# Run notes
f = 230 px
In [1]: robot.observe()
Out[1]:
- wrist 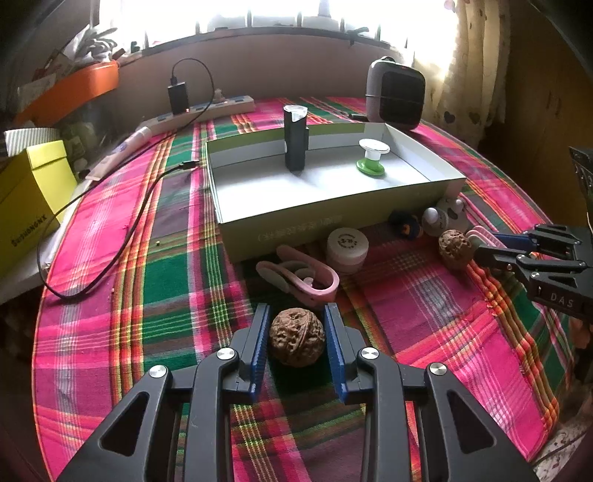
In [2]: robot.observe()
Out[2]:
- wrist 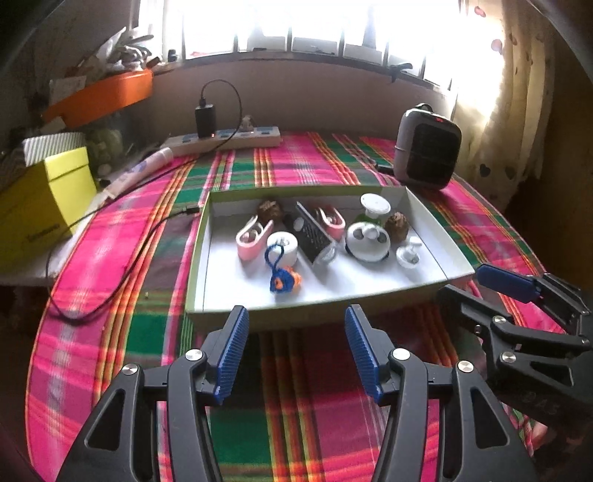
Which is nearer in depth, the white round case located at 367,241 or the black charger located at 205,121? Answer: the white round case
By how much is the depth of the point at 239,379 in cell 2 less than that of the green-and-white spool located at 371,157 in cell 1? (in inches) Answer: 3.5 in
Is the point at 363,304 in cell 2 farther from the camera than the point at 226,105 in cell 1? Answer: nope
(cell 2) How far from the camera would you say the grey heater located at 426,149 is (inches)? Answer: 11.6 in
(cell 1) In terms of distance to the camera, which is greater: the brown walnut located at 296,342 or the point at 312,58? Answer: the point at 312,58
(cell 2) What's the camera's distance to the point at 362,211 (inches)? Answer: 10.6 in
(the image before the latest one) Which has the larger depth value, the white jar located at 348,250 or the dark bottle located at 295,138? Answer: the dark bottle
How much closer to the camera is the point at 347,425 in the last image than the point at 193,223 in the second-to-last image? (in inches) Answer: 2.6 in
